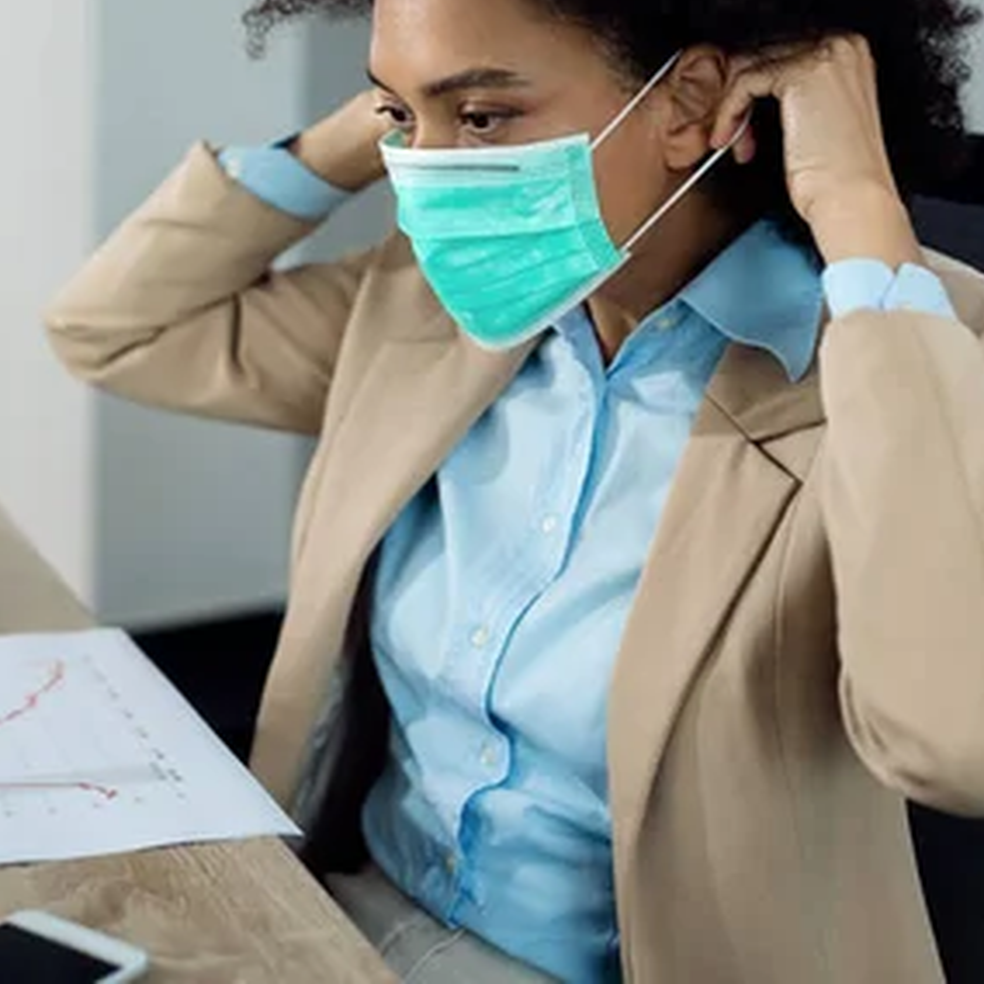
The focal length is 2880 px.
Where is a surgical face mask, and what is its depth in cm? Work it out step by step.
Location: (514, 226)
Edges: (414, 251), (729, 150)
Apparent size = √((729 − 414)² + (251 − 150)²) = 331 px
Actual size ≈ 16.9 cm
Depth = focal length × actual size / apparent size = 2880 × 16.9 / 331 = 147.0 cm
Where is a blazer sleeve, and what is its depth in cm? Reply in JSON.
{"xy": [975, 559], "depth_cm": 127.7}
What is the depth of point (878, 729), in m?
1.303
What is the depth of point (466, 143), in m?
1.473
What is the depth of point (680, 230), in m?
1.503
